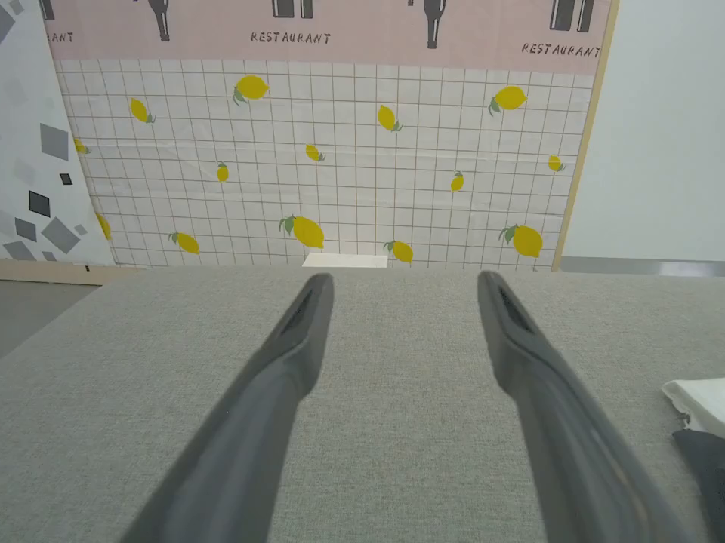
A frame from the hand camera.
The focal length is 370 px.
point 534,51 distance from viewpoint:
768 millimetres
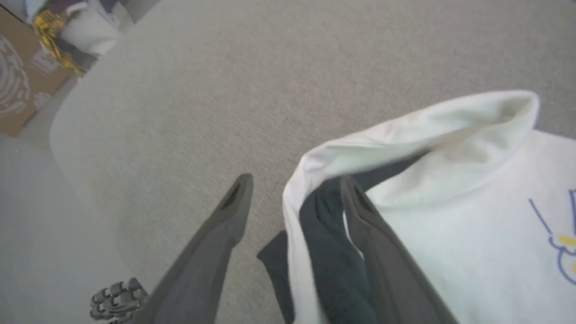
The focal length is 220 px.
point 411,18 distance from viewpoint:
224 millimetres
